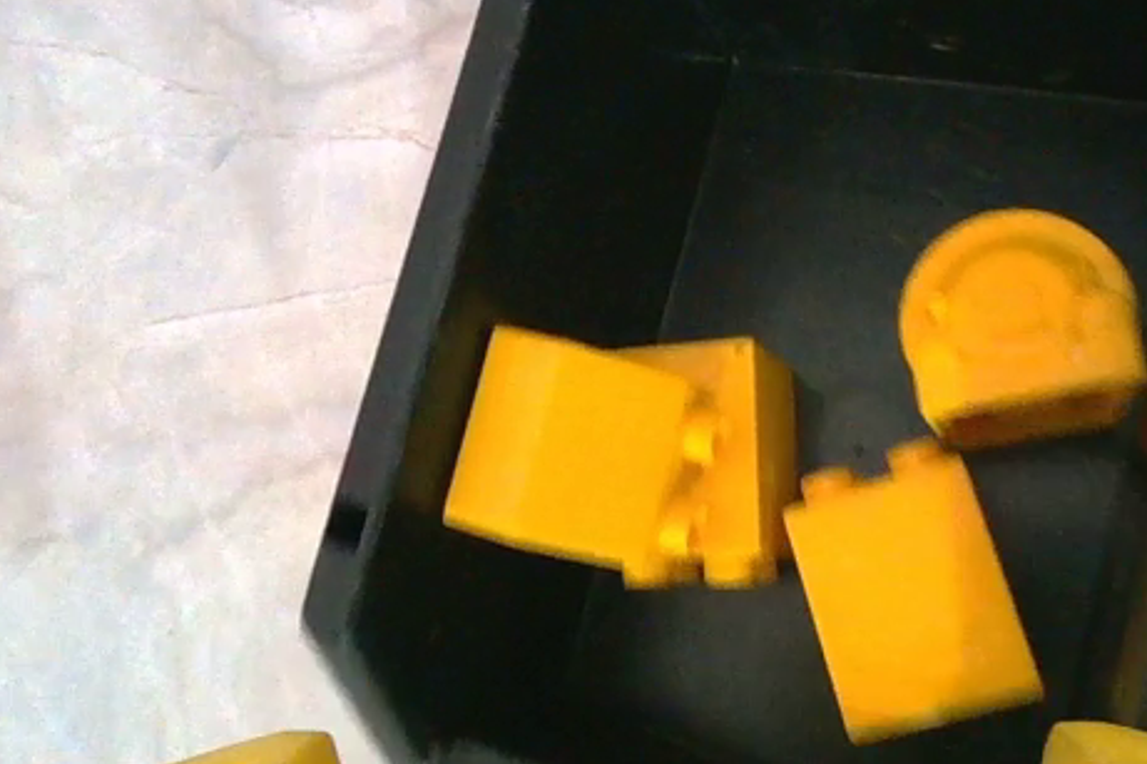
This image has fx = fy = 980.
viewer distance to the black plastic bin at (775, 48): 20.6 cm
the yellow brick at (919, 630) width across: 3.1 cm
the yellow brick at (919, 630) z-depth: 15.7 cm
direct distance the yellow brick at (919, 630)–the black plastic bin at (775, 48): 12.3 cm
